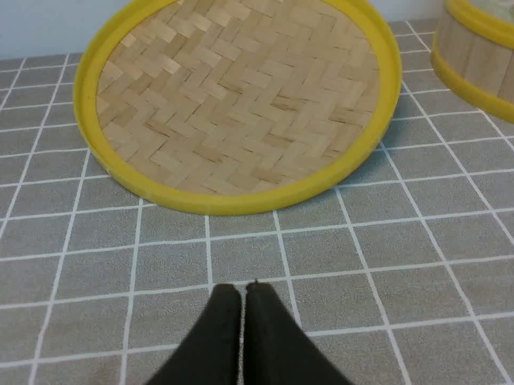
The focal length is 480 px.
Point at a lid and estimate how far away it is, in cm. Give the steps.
Position in the image: (235, 107)
Edge pixels: (74, 107), (395, 107)
Span in the image = 395 - 74 = 321 px
True span ≈ 24.6 cm
Depth = focal length * true span / span in the image = 480 * 24.6 / 321 = 36.8 cm
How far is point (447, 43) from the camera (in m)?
0.444
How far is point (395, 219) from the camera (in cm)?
32.3
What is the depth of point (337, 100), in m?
0.387
